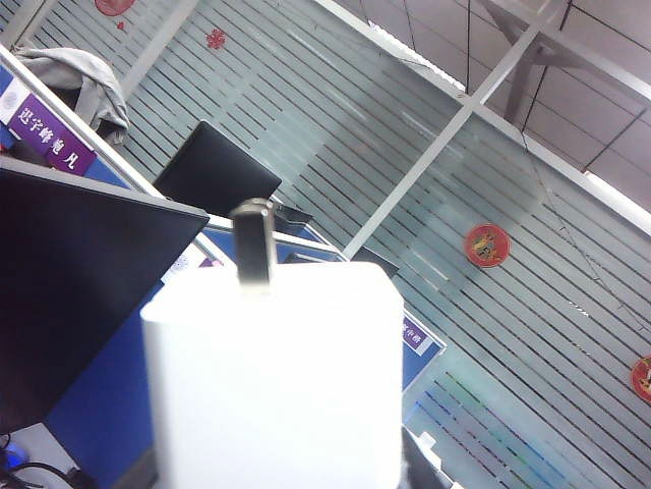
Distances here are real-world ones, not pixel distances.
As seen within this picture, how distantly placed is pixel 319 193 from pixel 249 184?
602mm

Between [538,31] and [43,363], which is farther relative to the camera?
[538,31]

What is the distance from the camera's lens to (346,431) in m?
0.082

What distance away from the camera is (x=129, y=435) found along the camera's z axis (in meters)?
0.731

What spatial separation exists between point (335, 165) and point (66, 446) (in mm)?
1357

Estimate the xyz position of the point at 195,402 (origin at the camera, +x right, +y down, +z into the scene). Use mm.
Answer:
(-24, 27, 80)

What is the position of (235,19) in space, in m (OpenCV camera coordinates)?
(-0.439, -1.005, 2.070)

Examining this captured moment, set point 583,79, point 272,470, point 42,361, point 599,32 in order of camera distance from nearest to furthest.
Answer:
point 272,470, point 42,361, point 599,32, point 583,79

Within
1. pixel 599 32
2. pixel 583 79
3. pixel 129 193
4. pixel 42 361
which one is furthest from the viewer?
pixel 583 79

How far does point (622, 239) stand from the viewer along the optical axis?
1.516 metres

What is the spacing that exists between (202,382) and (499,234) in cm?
168.1

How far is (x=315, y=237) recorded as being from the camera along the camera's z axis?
1.808 m

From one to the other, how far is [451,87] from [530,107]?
1.276 metres

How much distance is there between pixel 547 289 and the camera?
5.130 ft

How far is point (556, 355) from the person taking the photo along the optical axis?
59.98 inches

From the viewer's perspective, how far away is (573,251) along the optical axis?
5.112 ft

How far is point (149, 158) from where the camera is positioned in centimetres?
208.9

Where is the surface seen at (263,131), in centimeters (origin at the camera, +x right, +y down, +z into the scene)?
(-29.7, -48.1, 196.0)

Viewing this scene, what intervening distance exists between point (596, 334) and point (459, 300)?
437mm

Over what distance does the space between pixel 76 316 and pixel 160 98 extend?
1.831 meters

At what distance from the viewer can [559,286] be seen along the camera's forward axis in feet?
5.096

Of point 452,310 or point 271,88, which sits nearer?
point 452,310

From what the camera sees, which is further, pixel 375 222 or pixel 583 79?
pixel 583 79
